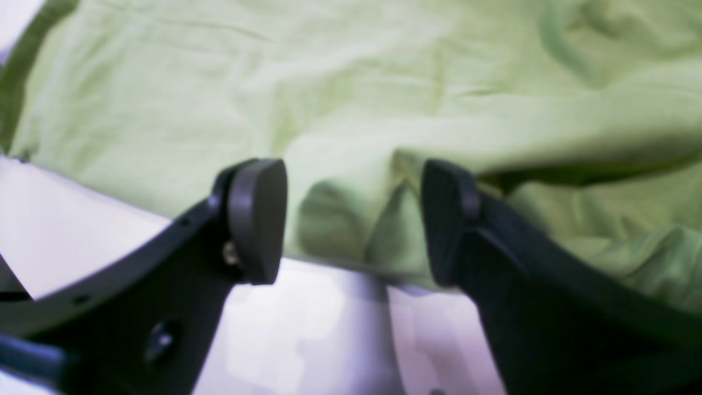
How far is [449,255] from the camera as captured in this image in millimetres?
83

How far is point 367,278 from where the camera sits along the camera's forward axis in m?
0.16

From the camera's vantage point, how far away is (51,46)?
0.23 m

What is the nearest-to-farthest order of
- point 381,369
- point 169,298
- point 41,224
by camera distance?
point 169,298 → point 381,369 → point 41,224

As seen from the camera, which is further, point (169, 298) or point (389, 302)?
point (389, 302)

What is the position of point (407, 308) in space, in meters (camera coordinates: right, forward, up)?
(0.028, 0.151, -0.055)

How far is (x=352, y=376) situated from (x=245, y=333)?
6.2 centimetres

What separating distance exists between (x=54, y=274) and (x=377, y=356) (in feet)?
0.71

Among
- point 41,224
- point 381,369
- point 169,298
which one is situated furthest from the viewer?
point 41,224

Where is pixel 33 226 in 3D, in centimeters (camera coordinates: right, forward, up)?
(-22.3, 20.7, -2.0)

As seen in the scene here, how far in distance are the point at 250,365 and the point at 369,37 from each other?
19.7 cm

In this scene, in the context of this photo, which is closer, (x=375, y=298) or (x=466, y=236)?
(x=466, y=236)

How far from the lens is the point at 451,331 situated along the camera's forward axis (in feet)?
0.48

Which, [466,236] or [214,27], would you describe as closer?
[466,236]

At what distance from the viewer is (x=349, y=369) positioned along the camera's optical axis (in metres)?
0.15

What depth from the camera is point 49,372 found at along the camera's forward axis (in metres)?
0.04

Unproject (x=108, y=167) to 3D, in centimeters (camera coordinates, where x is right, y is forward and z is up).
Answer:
(-15.3, 18.8, 1.9)

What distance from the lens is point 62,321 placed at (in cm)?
4.4

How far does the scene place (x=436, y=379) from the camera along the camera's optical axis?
5.64 inches

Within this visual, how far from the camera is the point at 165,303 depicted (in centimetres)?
6.2

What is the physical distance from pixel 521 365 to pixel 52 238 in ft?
0.91

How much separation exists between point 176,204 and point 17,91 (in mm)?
192

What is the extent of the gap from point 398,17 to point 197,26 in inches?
5.30
